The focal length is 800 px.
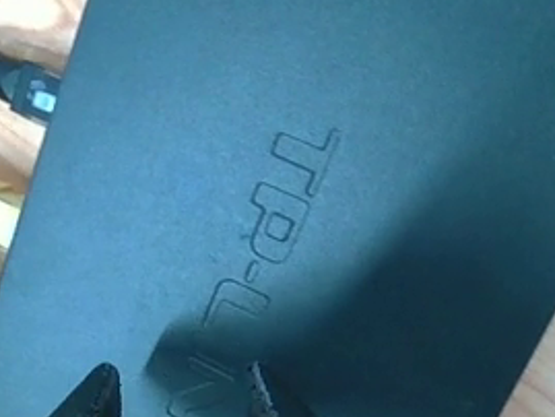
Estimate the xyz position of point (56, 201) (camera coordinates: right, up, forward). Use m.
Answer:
(-0.043, 0.001, 0.153)

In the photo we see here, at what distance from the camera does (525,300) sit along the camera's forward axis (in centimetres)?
13.6

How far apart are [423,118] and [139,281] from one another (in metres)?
0.060

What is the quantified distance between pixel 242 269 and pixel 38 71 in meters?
0.061

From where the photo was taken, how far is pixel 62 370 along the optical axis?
0.157 meters

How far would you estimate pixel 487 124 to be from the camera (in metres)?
0.134

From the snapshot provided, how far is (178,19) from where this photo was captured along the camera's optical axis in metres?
0.144

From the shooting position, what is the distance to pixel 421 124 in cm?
13.6

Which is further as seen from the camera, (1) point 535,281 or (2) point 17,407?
(2) point 17,407

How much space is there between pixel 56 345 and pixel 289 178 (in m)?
0.059

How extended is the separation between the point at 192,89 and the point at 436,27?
0.042 metres

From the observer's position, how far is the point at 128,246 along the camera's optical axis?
0.151 metres

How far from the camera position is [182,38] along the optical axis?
14.4 cm

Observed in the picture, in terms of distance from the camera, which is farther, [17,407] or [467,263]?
[17,407]

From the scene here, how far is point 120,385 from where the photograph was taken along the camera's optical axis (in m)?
0.141

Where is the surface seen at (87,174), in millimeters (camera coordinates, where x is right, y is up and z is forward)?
(-36, 6, 151)

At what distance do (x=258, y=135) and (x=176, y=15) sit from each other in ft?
0.085

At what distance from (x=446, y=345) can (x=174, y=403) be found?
5.2 cm

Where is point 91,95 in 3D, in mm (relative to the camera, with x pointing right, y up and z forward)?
(-35, 21, 149)

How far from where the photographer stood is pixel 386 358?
0.467 ft
